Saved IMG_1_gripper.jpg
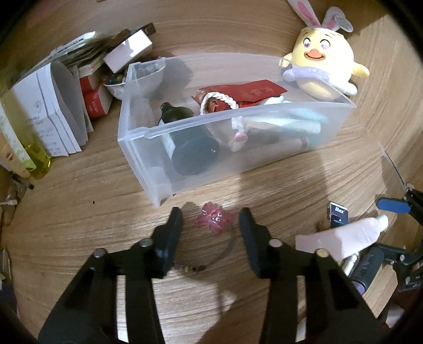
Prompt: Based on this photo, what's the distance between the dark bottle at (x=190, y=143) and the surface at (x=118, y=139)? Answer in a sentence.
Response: As the crow flies, the dark bottle at (x=190, y=143) to the surface at (x=118, y=139) is 4.1 centimeters.

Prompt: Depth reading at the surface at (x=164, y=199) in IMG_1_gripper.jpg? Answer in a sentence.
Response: The camera's distance to the surface at (x=164, y=199) in IMG_1_gripper.jpg comes out to 13.7 centimeters.

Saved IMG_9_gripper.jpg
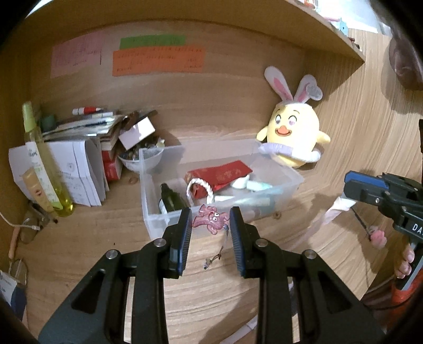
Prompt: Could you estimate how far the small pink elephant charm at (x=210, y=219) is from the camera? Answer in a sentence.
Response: The small pink elephant charm at (x=210, y=219) has a depth from the camera of 12.8 centimeters.

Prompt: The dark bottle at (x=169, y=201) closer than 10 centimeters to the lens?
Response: no

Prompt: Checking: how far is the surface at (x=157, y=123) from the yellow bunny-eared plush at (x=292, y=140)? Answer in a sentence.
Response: The 3D distance between the surface at (x=157, y=123) and the yellow bunny-eared plush at (x=292, y=140) comes to 32.4 centimeters.

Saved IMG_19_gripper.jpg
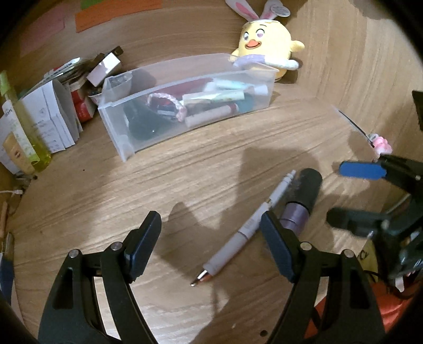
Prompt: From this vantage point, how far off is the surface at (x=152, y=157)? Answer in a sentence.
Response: Measured from the camera, the surface at (x=152, y=157) is 18.6 centimeters away.

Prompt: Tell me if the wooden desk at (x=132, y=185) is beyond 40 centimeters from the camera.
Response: no

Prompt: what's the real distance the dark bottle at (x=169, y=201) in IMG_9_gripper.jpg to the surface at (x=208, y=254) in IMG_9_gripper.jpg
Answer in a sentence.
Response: The straight-line distance between the dark bottle at (x=169, y=201) in IMG_9_gripper.jpg and the surface at (x=208, y=254) in IMG_9_gripper.jpg is 10.0 centimeters.

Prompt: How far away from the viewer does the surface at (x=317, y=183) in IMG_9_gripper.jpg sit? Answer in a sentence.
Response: The camera sees the surface at (x=317, y=183) in IMG_9_gripper.jpg at a depth of 36.8 centimeters.

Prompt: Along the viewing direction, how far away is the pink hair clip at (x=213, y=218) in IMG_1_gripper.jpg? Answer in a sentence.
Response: Looking through the camera, the pink hair clip at (x=213, y=218) in IMG_1_gripper.jpg is about 12.6 centimeters away.

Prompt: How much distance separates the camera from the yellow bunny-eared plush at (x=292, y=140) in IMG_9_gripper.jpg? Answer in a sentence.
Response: The yellow bunny-eared plush at (x=292, y=140) in IMG_9_gripper.jpg is at a depth of 34.9 centimeters.

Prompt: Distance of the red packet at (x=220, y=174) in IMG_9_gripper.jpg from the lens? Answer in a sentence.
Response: The red packet at (x=220, y=174) in IMG_9_gripper.jpg has a depth from the camera of 31.8 centimeters.

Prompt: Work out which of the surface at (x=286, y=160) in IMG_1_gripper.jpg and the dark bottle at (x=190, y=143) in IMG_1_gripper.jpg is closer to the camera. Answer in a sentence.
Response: Of the surface at (x=286, y=160) in IMG_1_gripper.jpg and the dark bottle at (x=190, y=143) in IMG_1_gripper.jpg, the camera is closer to the dark bottle at (x=190, y=143) in IMG_1_gripper.jpg.

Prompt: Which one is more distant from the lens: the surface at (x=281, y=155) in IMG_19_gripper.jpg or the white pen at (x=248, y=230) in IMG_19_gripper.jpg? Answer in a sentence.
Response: Comparing how far the surface at (x=281, y=155) in IMG_19_gripper.jpg and the white pen at (x=248, y=230) in IMG_19_gripper.jpg are from the camera, the farther is the surface at (x=281, y=155) in IMG_19_gripper.jpg.

